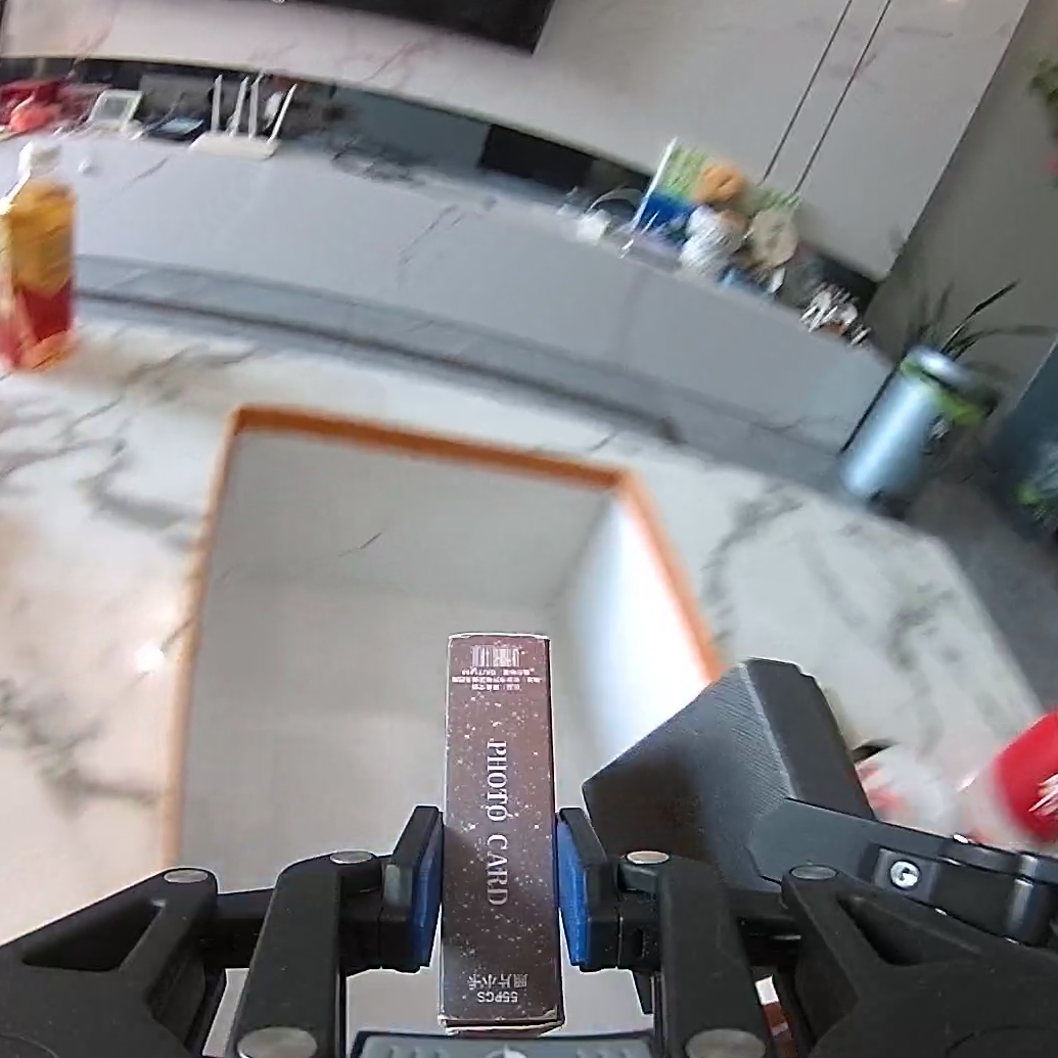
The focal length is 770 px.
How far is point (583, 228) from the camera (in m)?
1.655
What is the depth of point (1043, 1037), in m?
0.051
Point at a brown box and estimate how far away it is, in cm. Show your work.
Pixel: (499, 917)
Edges: (445, 835), (552, 835)
Size in the image = 552 - 445 = 107 px
Real size ≈ 1.9 cm
Depth = focal length · real size / size in the image = 770 · 1.9 / 107 = 13.7 cm
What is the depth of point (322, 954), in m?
0.077
